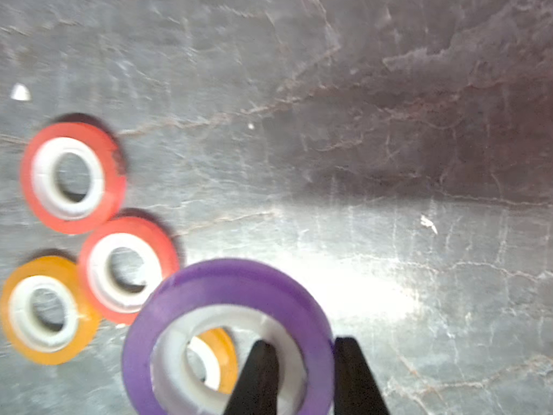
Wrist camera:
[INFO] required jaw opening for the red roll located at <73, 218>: 0.056 m
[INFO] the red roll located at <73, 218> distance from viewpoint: 0.189 m
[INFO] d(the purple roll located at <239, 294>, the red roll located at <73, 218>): 0.144 m
